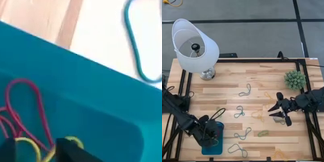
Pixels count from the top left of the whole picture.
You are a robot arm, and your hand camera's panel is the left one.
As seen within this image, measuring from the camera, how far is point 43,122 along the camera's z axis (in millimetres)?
186

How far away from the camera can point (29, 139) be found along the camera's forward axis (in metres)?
0.179

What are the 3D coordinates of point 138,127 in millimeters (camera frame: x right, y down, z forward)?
(43, 37, 220)

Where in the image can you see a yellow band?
(33, 159)

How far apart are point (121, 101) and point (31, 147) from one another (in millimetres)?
69

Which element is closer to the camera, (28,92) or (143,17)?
(28,92)

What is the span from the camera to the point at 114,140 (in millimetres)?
210

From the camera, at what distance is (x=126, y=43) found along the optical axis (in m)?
0.226

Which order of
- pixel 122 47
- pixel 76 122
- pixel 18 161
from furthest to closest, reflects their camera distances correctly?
1. pixel 122 47
2. pixel 76 122
3. pixel 18 161

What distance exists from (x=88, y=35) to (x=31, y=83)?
2.36 inches

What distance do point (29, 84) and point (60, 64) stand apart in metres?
0.044

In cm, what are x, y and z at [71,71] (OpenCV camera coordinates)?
(-0.6, -0.5, 15.5)

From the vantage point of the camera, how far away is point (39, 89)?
0.188 meters

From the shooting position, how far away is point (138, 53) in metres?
0.228

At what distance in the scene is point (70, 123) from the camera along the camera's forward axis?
19.6 centimetres

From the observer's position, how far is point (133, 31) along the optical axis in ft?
0.756

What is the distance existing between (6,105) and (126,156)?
10.3 cm

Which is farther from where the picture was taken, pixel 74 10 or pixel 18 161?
pixel 74 10
